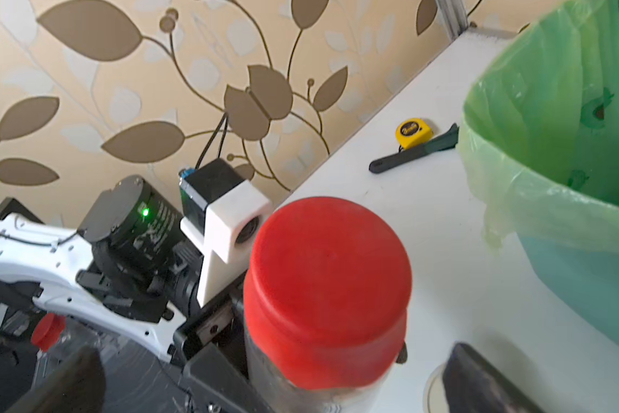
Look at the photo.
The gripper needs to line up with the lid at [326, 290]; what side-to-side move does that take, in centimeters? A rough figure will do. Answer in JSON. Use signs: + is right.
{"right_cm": 2}
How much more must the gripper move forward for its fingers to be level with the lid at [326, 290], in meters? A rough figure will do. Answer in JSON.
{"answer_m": 0.04}
